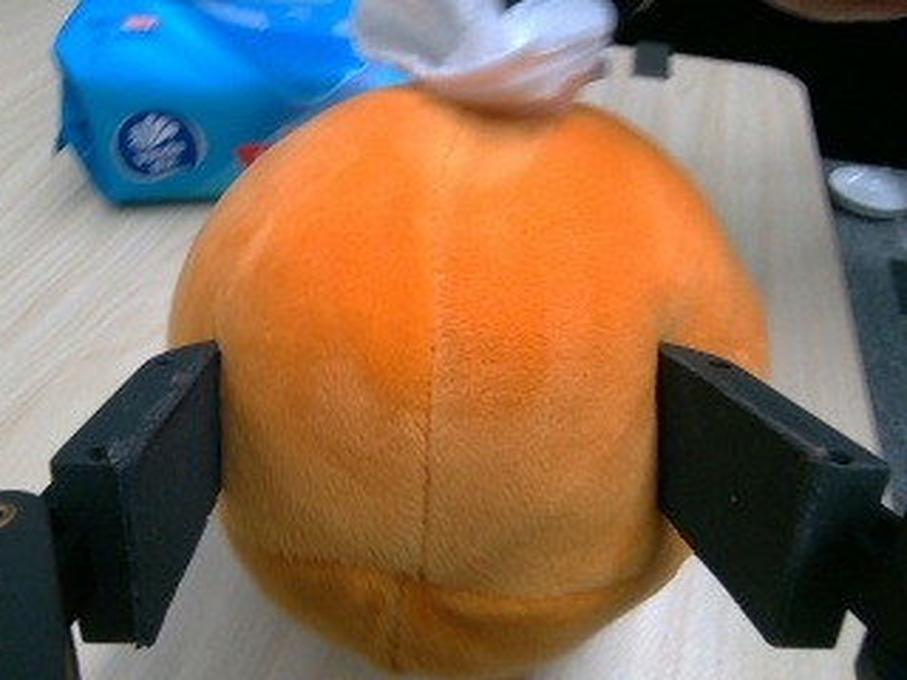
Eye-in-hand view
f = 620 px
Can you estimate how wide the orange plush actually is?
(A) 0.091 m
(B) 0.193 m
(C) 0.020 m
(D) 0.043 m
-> A
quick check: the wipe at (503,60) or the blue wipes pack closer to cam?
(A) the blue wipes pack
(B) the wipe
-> B
